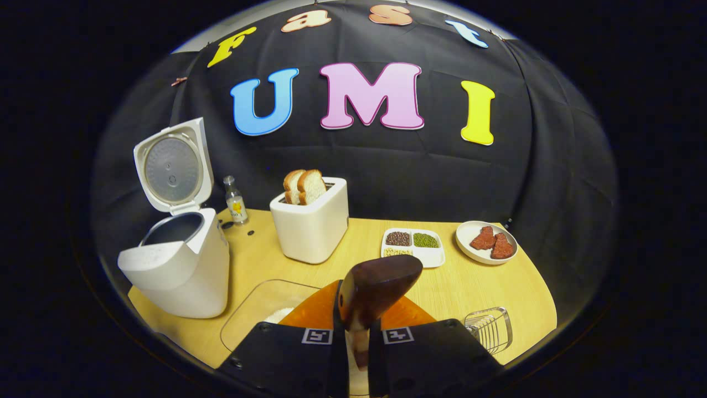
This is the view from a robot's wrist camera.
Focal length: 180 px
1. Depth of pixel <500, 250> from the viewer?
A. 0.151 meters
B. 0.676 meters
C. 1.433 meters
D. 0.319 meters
D
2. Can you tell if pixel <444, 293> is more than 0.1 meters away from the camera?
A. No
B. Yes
B
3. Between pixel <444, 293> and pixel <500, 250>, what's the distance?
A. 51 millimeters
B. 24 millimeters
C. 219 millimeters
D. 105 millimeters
C
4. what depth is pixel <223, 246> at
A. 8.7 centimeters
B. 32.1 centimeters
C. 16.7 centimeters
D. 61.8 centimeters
B
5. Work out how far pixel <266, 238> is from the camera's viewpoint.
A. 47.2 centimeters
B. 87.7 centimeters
A
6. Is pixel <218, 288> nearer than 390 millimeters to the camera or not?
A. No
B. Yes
B
